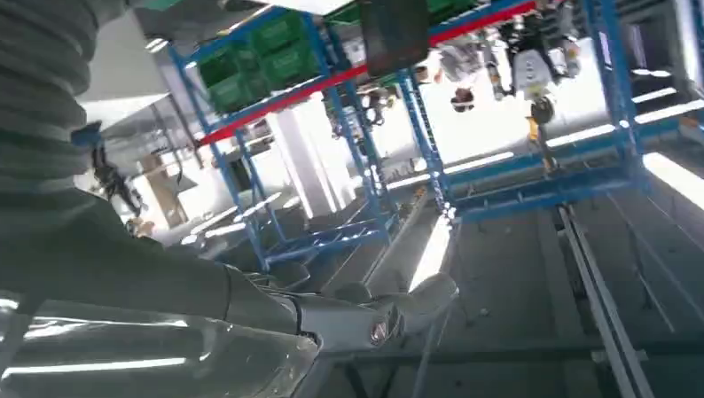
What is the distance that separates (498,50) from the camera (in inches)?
128.38

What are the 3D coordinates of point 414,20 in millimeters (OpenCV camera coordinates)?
(272, -781, 1670)

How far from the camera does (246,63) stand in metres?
2.633

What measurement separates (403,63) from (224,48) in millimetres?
1502

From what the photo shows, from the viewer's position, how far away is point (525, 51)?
119.24 inches

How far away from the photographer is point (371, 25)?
1644mm

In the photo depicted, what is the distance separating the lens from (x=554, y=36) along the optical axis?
2986 mm

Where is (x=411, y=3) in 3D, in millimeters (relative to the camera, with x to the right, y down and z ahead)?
(256, -840, 1638)

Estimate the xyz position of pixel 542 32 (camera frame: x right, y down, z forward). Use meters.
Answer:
(1.487, -1.307, 2.982)

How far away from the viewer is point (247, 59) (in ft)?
8.644

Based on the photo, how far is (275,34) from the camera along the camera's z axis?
254.2 centimetres

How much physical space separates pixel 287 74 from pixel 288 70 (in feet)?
0.099

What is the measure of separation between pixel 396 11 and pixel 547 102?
202.6cm

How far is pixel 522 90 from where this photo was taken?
308.1cm

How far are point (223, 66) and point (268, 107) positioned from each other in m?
0.464

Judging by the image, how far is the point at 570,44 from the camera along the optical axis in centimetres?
293.8
